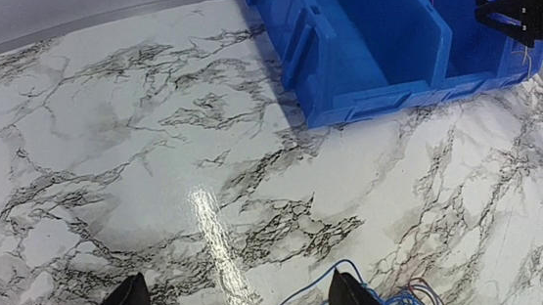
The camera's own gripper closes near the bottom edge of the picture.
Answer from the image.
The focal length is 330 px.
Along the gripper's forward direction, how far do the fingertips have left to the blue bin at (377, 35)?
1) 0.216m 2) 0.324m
2
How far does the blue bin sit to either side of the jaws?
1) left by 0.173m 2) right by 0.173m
2
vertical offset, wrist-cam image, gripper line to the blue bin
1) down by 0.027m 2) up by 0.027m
2
